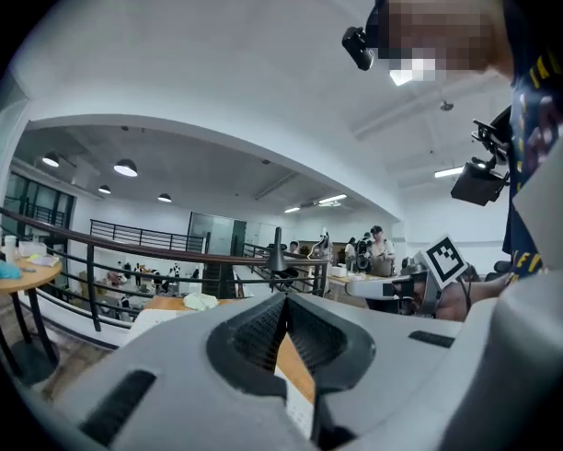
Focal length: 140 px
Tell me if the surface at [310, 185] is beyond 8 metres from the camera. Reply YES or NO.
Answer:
NO.
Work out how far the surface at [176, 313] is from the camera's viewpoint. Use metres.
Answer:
0.27 metres.
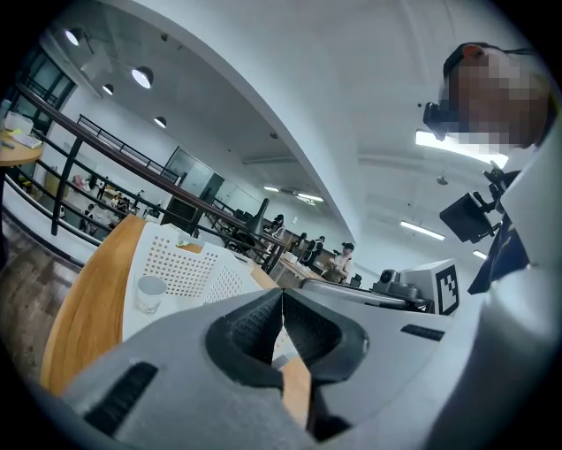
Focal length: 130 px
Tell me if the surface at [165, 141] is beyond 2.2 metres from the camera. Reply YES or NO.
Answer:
YES.
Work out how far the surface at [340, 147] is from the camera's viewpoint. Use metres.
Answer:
2.10 metres.
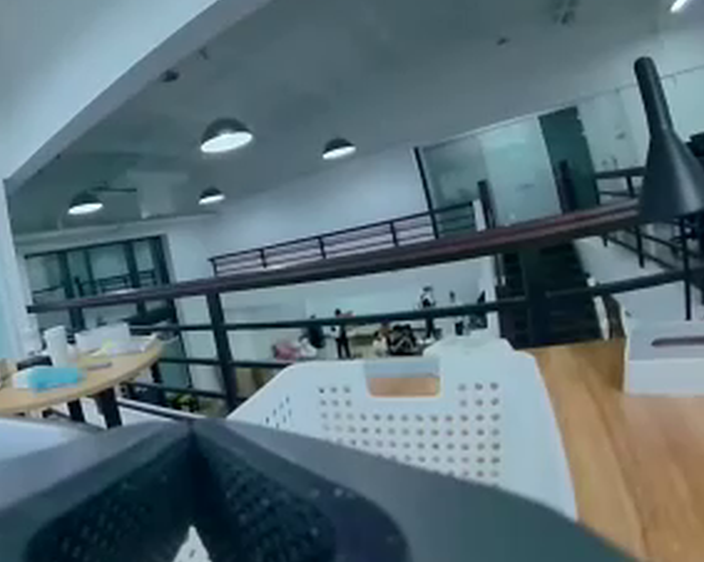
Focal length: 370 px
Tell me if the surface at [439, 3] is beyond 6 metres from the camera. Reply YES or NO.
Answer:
NO.
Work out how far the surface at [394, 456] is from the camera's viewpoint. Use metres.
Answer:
0.42 metres.
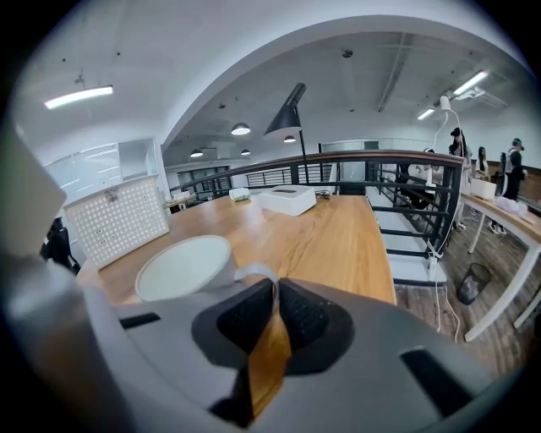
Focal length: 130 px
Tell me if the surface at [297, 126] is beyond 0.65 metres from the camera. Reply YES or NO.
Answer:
NO.
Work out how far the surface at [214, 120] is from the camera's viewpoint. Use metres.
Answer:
3.82 metres.
